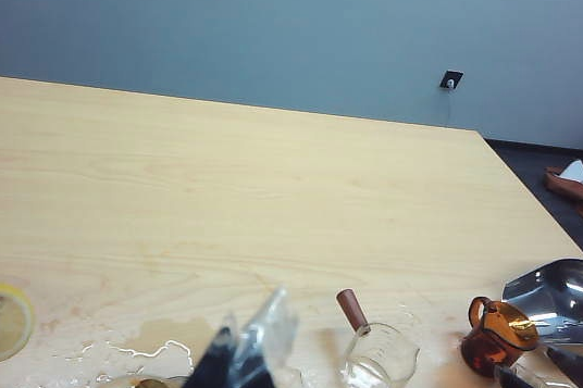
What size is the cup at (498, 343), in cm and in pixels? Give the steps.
Real size ~ 7.8 cm
Endpoints: (491, 376), (508, 303)
Size in pixels = sqrt((508 - 491)**2 + (376 - 303)**2) = 75 px
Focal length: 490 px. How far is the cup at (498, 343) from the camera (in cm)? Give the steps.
Depth = focal length * real size / size in pixels = 490 * 7.8 / 75 = 51.0 cm
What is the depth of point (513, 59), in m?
2.364
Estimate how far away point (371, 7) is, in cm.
201.6
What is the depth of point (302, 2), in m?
1.926
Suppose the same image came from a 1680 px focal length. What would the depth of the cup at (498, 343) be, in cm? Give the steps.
Depth = focal length * real size / size in pixels = 1680 * 7.8 / 75 = 174.7 cm
